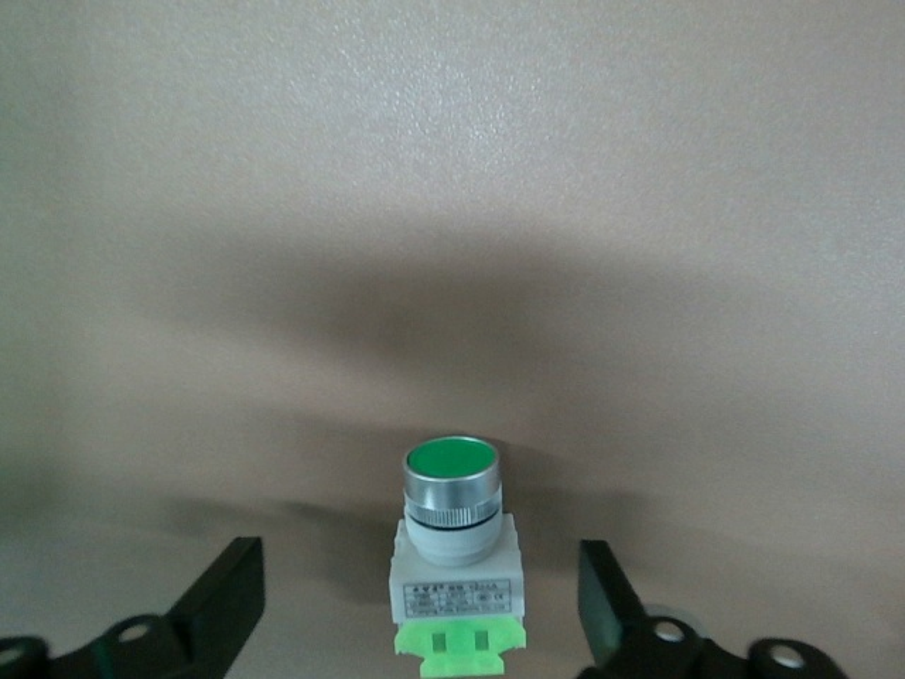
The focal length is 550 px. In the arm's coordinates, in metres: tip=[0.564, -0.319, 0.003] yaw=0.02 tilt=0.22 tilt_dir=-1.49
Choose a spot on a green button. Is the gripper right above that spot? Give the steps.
Green button: pixel (453, 552)
Spot straight below the gripper: (422, 552)
Error right in the picture ≈ 0.009 m
Error up in the picture ≈ 0.007 m
Picture right, in the arm's axes = (cos(yaw), sin(yaw)) = (cos(0.02), sin(0.02)) = (1.000, 0.020)
Picture up, in the arm's axes = (-sin(yaw), cos(yaw)) = (-0.020, 1.000)
Move = error right · picture right + error up · picture up = 0.009 · (1.000, 0.020) + 0.007 · (-0.020, 1.000) = (0.009, 0.007) m
Goal = tip + move = (0.564, -0.319) + (0.009, 0.007) = (0.573, -0.312) m
Distance to move = √(0.009² + 0.007²) = 0.011 m
Lined up (within 0.02 m)? 0.011 < 0.02, so yes
